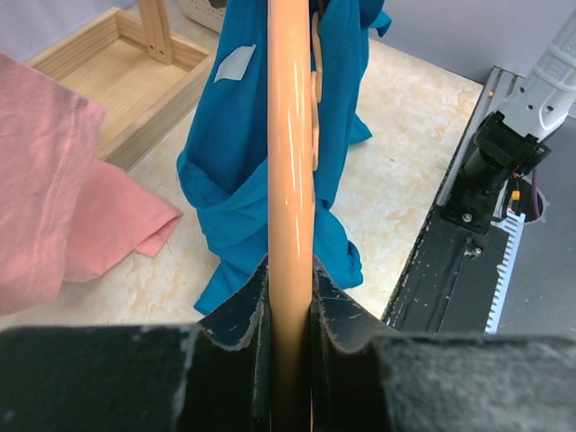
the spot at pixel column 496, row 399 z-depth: 3.1 cm
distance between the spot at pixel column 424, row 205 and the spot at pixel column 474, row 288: 14.0 cm
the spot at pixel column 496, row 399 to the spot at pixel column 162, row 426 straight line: 3.0 cm
